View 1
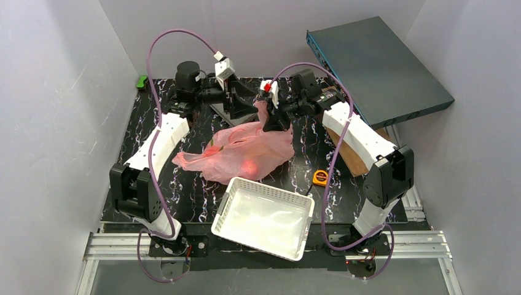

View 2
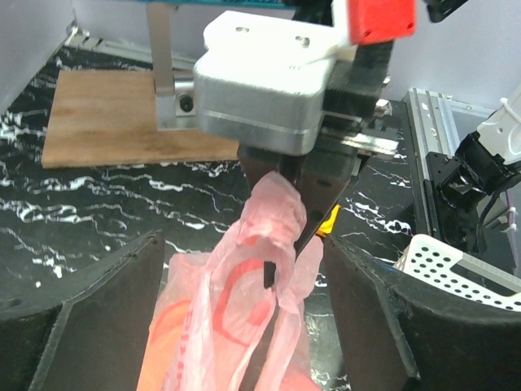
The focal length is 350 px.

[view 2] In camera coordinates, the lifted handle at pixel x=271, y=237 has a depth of 14.4 centimetres.
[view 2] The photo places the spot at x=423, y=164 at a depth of 65.8 centimetres.
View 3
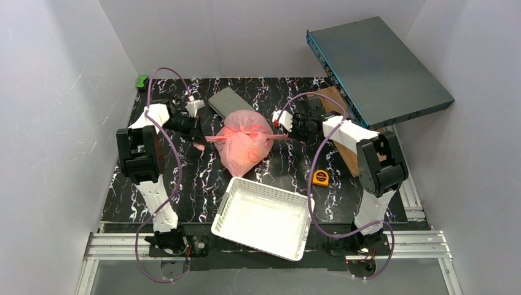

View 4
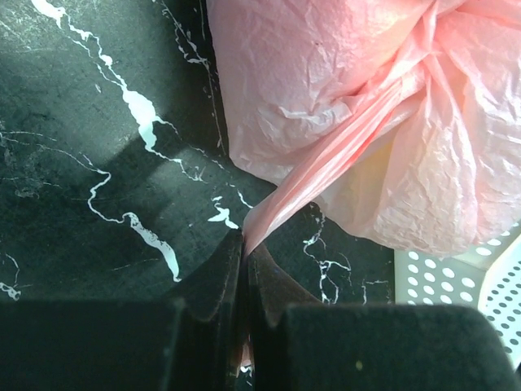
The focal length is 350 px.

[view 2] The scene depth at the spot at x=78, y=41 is 73.0 centimetres.
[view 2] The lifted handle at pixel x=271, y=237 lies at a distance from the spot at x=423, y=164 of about 59.7 centimetres.
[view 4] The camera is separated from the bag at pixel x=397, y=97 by 13.7 centimetres.
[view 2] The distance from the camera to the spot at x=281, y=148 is 11.8 centimetres.
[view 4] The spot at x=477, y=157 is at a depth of 14.9 centimetres.
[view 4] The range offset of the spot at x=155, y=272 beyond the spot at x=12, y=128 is 5.5 centimetres.
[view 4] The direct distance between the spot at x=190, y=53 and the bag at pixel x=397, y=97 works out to 9.4 centimetres.
